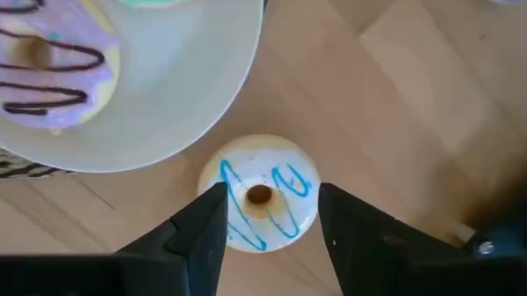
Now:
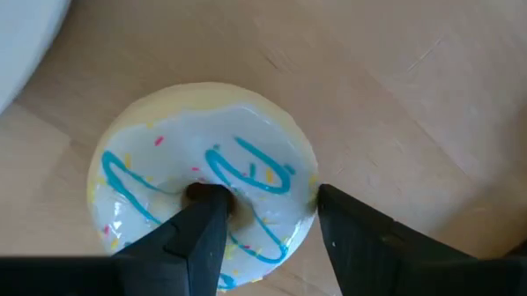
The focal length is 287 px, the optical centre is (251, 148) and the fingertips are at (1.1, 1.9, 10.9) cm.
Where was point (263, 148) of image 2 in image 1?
[299, 171]
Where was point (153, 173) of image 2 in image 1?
[244, 175]
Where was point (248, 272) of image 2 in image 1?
[275, 242]
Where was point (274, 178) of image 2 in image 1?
[301, 188]
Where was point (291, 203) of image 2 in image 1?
[306, 203]
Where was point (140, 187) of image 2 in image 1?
[235, 181]
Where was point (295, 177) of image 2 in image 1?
[311, 189]
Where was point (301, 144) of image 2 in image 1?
[318, 172]
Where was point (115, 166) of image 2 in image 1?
[226, 167]
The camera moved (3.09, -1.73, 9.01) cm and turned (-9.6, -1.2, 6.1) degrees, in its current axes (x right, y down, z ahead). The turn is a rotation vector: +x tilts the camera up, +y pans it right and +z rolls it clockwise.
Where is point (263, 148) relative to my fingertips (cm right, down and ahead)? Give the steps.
In image 1: (299, 171)
Lens distortion: small
Without the rotation = (299, 171) rotated by (9.6, 1.2, -6.1) degrees = (305, 117)
Disparity in x = 305 - 263 = 42 px
Pixels from centre = 305 - 251 = 54 px
Depth = (focal length * move right - pixels from centre * move ahead) / disparity = (287 * 3.09 - 54 * 9.01) / 42 = (886.83 - 486.54) / 42 = 400.29 / 42 = 9.5 cm
Right of the camera = (x - centre x) * depth / focal length = (263 - 251) * 9.5 / 287 = 0.4 cm
Down from the camera = (y - centre y) * depth / focal length = (148 - 148) * 9.5 / 287 = 0.0 cm
From the fingertips = (right, down, depth) - fingertips = (0.4, 0.0, 9.5) - (1.1, 1.9, 10.9) = (-0.7, -1.9, -1.4) cm
Is that point where the fingertips would close? no
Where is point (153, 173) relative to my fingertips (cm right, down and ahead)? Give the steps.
In image 1: (244, 175)
Lens distortion: small
Without the rotation = (244, 175) rotated by (9.6, 1.2, -6.1) degrees = (250, 127)
Disparity in x = 250 - 153 = 97 px
Pixels from centre = 250 - 251 = -1 px
Depth = (focal length * move right - pixels from centre * move ahead) / disparity = (287 * 3.09 - (-1) * 9.01) / 97 = (886.83 - (-9.01)) / 97 = 895.84 / 97 = 9.2 cm
Right of the camera = (x - centre x) * depth / focal length = (153 - 251) * 9.2 / 287 = -3.1 cm
Down from the camera = (y - centre y) * depth / focal length = (173 - 148) * 9.2 / 287 = 0.8 cm
From the fingertips = (right, down, depth) - fingertips = (-3.1, 0.8, 9.2) - (1.1, 1.9, 10.9) = (-4.2, -1.1, -1.7) cm
Is that point where the fingertips would close? maybe
